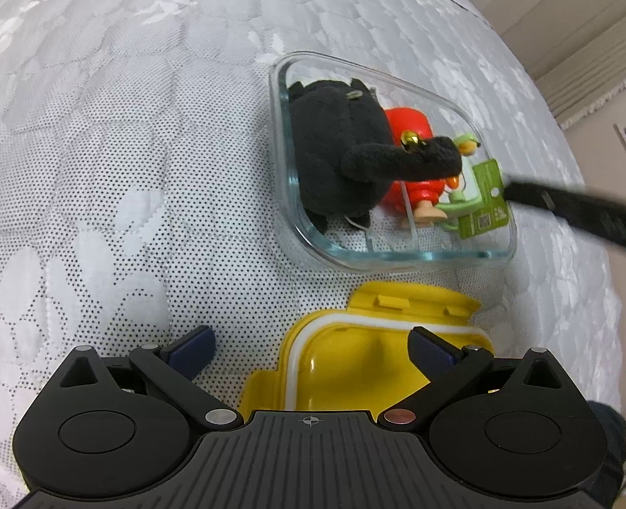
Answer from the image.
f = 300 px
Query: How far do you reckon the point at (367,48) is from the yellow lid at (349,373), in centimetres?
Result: ~33.4 cm
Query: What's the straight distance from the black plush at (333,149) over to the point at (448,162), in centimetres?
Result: ~6.0 cm
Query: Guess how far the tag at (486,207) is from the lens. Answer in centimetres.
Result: ~21.4 cm
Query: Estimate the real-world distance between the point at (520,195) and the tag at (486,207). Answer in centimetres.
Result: ~8.9 cm
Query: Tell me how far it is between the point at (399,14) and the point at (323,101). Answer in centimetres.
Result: ~42.7 cm
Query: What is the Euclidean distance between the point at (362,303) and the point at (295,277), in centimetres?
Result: ~4.3 cm
